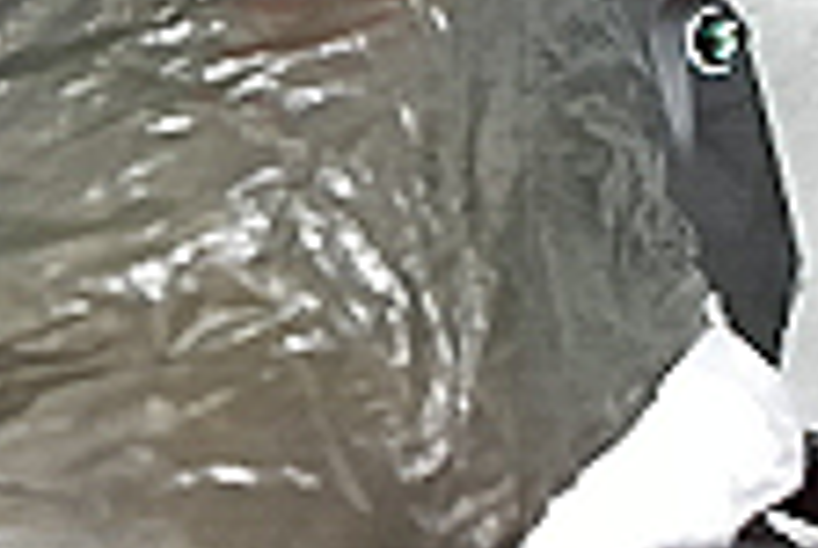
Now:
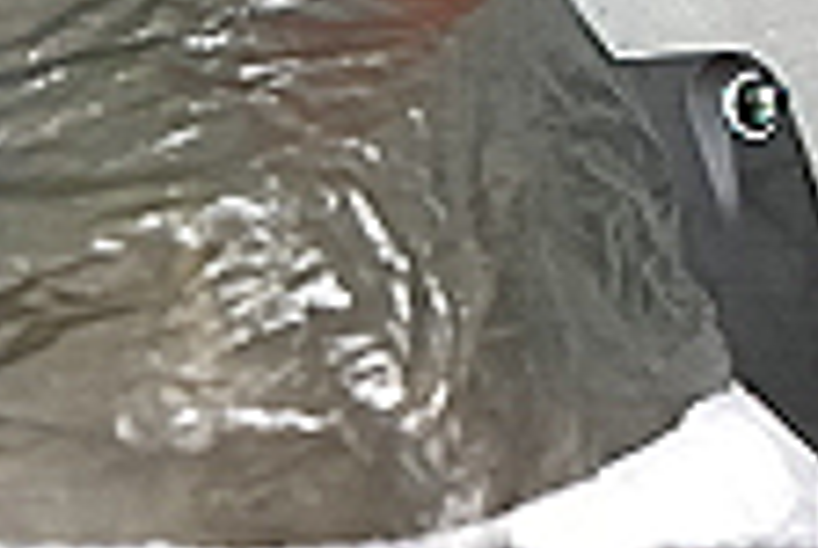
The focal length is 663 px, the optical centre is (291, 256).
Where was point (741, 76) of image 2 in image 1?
[703, 10]
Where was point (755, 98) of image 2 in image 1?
[715, 33]
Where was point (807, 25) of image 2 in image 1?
out of view
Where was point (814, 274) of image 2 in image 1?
[760, 213]
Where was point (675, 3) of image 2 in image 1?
out of view
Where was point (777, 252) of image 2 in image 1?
[728, 191]
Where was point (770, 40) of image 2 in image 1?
out of view
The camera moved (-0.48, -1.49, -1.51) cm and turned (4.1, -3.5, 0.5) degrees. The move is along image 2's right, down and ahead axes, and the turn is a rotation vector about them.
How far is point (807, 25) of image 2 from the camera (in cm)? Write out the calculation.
Same point in image 1: out of view, so can't triangulate
Estimated depth: about 97.5 cm
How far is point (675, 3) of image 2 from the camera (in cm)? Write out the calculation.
Same point in image 1: out of view, so can't triangulate
Estimated depth: about 92.3 cm
